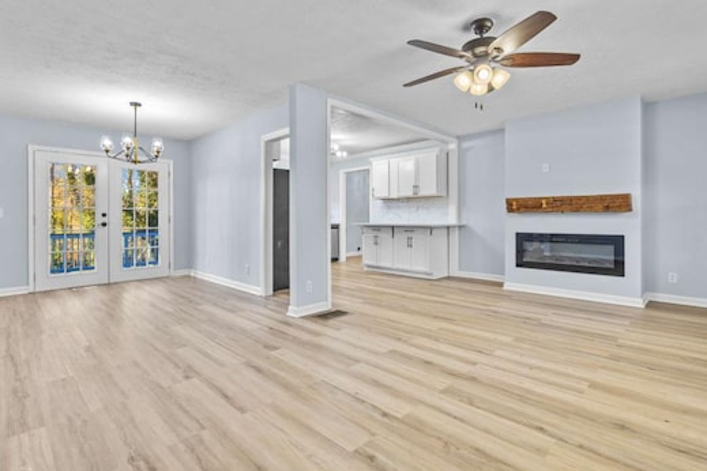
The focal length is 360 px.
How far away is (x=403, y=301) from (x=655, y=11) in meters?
3.58

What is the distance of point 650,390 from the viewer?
2356 millimetres

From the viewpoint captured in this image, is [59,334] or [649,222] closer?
[59,334]

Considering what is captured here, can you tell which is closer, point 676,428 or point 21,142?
point 676,428

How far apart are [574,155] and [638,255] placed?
1432 mm

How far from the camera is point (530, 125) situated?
5.13m

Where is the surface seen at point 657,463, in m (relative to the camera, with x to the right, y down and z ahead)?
(1.34, 1.00, 1.68)

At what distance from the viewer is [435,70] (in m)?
3.44

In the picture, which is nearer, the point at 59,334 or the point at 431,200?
the point at 59,334

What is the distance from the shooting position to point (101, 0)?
2.28 m

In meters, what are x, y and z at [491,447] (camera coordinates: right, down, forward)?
(0.65, 0.99, 1.78)

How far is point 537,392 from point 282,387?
1590 millimetres

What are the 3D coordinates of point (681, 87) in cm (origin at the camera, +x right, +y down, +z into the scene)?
(368, -167, 401)

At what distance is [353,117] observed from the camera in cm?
514

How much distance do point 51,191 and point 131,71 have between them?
3.11 metres

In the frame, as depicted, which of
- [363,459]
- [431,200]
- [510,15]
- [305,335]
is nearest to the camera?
[363,459]

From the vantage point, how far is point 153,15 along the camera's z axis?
8.10ft

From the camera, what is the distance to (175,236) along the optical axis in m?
6.55

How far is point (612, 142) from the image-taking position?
177 inches

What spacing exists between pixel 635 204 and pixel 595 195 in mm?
413

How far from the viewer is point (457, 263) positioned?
21.7 ft

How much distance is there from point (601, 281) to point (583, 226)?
0.71 meters

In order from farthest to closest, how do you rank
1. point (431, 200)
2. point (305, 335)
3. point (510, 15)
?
point (431, 200)
point (305, 335)
point (510, 15)
